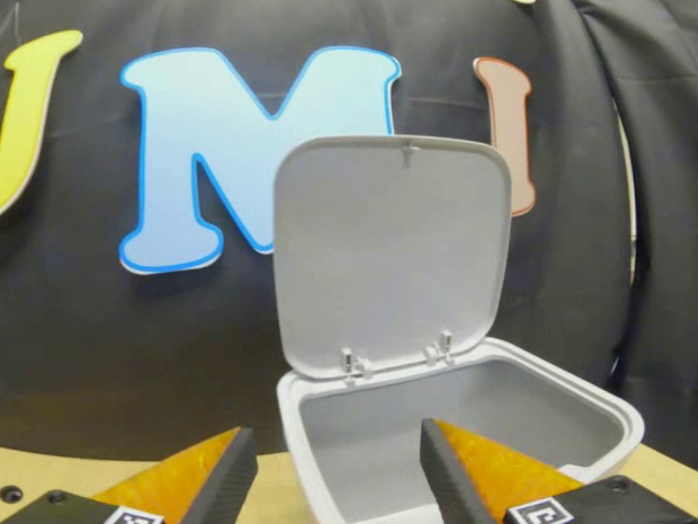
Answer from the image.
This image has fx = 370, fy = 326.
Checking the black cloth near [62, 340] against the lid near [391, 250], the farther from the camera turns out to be the black cloth.
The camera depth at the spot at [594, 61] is 60.7 cm.
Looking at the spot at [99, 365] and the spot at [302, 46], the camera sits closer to the spot at [99, 365].
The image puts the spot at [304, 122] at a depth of 44.9 cm.
